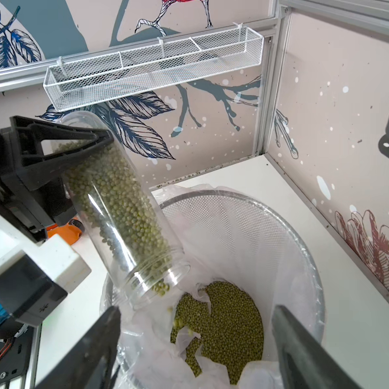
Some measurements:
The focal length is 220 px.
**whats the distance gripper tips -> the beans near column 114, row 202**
117mm

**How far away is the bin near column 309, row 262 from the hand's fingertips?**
199mm

